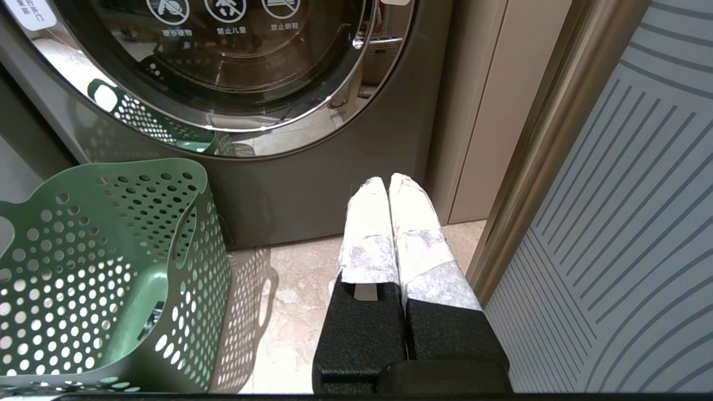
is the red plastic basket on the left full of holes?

it has holes, but it's green

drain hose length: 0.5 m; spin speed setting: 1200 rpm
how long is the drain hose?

the drain hose is 0.5 m long.

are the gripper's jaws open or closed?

closed

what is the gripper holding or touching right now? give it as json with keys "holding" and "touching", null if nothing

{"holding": null, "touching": null}

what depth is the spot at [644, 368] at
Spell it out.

twenty-seven centimetres

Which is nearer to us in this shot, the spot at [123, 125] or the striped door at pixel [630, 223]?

the striped door at pixel [630, 223]

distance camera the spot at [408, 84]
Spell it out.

sixty-three centimetres

